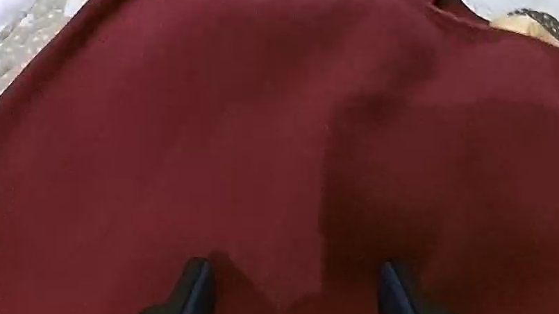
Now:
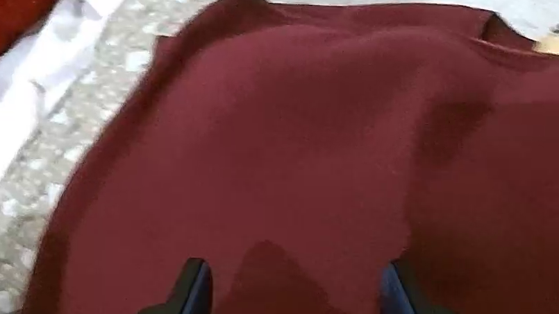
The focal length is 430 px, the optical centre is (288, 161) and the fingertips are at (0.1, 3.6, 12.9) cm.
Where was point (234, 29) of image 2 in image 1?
out of view
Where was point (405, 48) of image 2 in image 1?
[350, 4]
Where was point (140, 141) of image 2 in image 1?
[64, 81]
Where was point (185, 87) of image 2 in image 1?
[118, 30]
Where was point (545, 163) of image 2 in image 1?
[493, 137]
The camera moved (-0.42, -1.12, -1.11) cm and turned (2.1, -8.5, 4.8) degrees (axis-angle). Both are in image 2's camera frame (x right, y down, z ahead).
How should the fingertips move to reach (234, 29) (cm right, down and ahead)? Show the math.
Same point in image 1: out of view, so can't triangulate
Depth ≈ 19.4 cm
Right of the camera ≈ -2.6 cm
Down from the camera ≈ -6.2 cm
Offset = (right, down, depth) - fingertips = (-2.6, -6.2, 19.4) - (0.1, 3.6, 12.9) = (-2.7, -9.8, 6.5) cm
Between the fingers? no
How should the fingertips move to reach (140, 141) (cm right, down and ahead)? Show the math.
Same point in image 1: (64, 81)
Lens distortion: too large to triangulate
Depth ≈ 17.3 cm
Right of the camera ≈ -6.2 cm
Down from the camera ≈ -0.8 cm
Offset = (right, down, depth) - fingertips = (-6.2, -0.8, 17.3) - (0.1, 3.6, 12.9) = (-6.3, -4.4, 4.4) cm
Between the fingers? no
